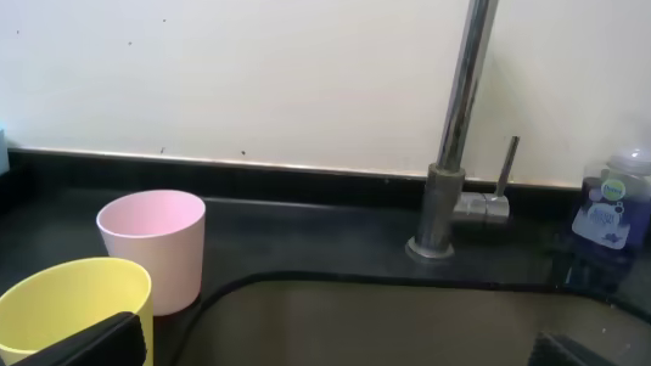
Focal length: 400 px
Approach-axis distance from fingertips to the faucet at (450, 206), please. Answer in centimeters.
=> 28.2 cm forward.
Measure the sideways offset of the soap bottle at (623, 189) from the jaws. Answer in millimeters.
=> My estimate is 300 mm right.
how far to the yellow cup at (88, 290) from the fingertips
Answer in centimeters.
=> roughly 21.5 cm
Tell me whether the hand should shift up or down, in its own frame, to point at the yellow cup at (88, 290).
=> It's down in the gripper's frame.
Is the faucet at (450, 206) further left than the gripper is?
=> nope
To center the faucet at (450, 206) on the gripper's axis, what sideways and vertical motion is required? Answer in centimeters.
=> Move the gripper 10.8 cm right and 11.5 cm down.
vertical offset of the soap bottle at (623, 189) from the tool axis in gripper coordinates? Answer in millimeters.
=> It's 111 mm down in the gripper's frame.
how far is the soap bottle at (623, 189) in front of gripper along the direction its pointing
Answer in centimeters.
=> Approx. 31.6 cm.
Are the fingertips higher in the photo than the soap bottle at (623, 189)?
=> Nope.
